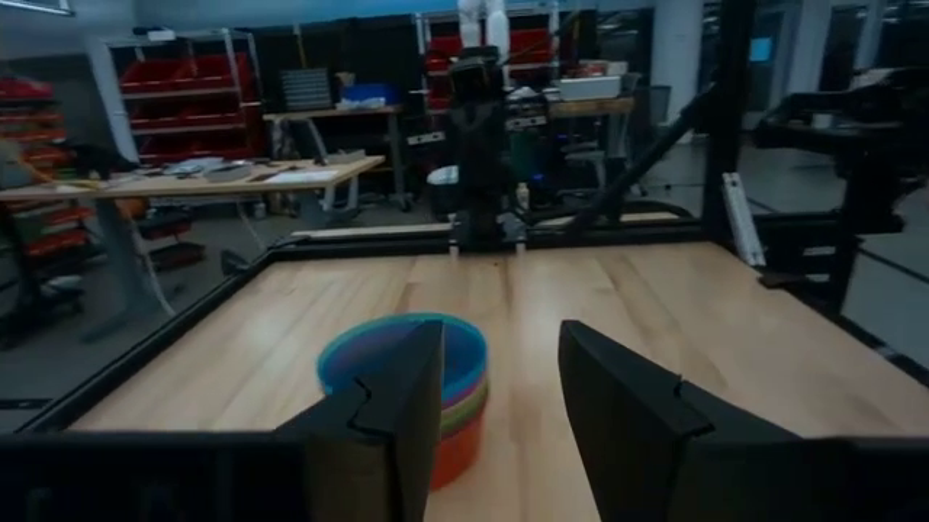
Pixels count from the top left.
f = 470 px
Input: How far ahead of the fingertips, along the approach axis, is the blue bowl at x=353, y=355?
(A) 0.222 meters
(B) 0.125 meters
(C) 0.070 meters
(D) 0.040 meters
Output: A
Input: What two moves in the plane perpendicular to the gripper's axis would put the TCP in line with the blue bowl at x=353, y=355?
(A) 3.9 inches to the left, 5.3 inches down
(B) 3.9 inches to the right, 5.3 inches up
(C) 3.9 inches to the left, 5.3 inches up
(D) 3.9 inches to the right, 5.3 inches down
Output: A
